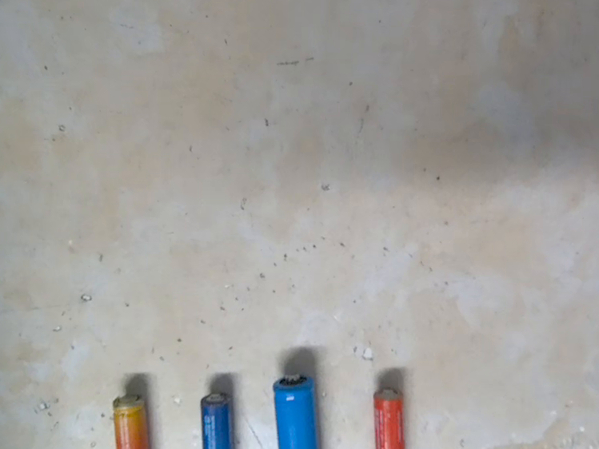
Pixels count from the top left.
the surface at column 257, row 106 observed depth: 7.3 inches
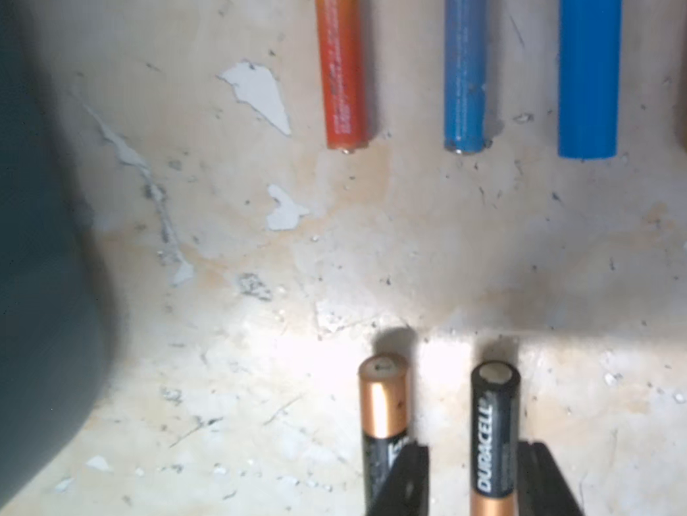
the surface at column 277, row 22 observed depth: 4.4 inches
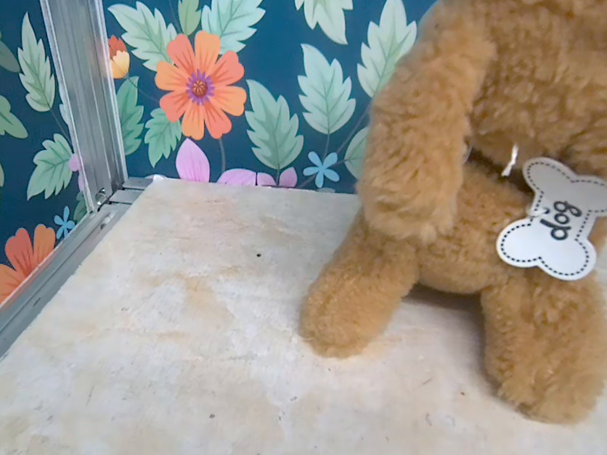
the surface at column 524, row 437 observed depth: 9.3 inches
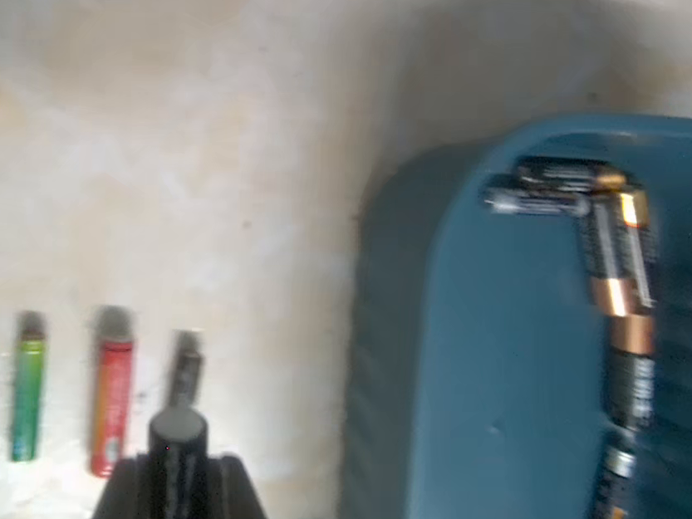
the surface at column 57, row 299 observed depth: 7.4 inches
